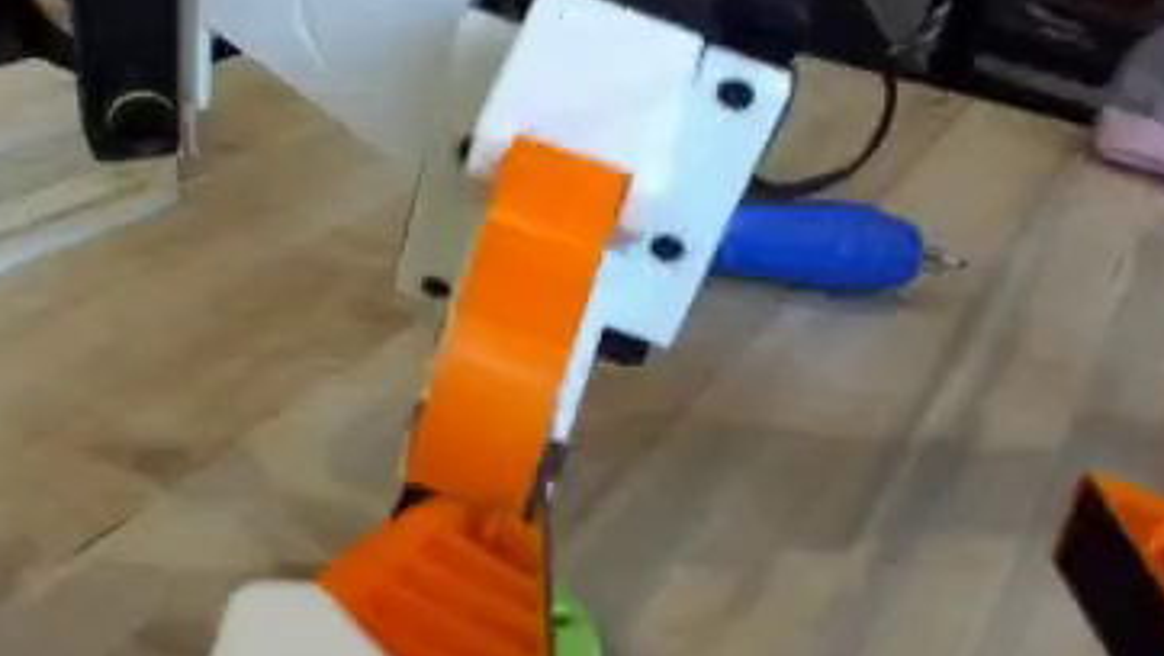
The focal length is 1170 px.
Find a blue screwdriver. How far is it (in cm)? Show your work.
Position in the image: (827, 246)
Edge pixels: (834, 294), (847, 205)
Size in the image = sqrt((847 - 834)^2 + (294 - 205)^2) = 90 px
True size ≈ 4.6 cm
Distance = focal length * true size / size in the image = 1170 * 4.6 / 90 = 59.8 cm
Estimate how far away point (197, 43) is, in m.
0.319
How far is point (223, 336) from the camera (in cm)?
54.8
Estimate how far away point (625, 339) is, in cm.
28.1
